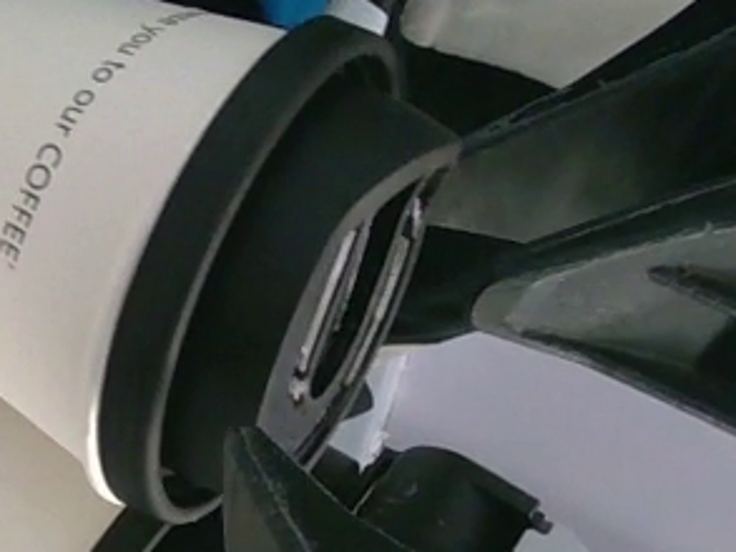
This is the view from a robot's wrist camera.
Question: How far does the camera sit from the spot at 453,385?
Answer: 88.6cm, roughly.

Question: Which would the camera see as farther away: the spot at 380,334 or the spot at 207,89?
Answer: The spot at 380,334 is further away.

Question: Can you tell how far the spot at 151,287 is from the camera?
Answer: Its depth is about 14.9cm.

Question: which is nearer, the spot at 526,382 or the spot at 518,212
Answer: The spot at 518,212 is in front.

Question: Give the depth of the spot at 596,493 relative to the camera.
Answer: Around 87.7cm.

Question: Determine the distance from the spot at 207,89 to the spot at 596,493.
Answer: Best guess: 77.2cm.

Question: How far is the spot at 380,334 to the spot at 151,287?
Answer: Looks like 6.8cm.

